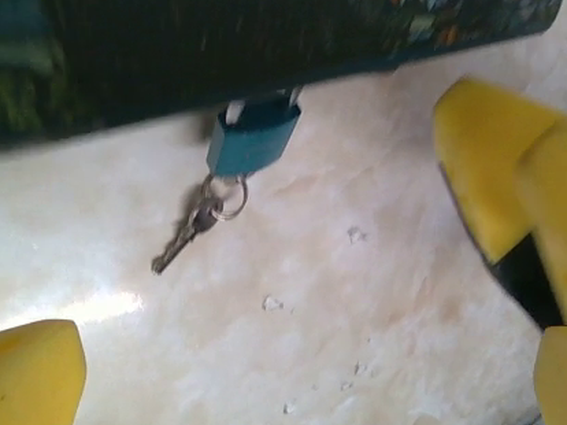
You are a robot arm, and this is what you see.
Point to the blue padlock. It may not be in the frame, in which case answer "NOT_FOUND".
(254, 137)
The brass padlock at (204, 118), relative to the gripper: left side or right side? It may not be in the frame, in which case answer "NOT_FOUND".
NOT_FOUND
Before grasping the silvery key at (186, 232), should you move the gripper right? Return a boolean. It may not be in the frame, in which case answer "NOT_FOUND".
False
